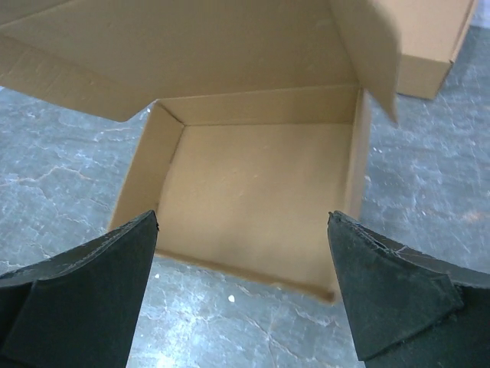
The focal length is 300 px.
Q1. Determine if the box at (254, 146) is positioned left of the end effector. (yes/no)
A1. no

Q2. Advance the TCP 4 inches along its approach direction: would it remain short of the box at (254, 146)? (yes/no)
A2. yes

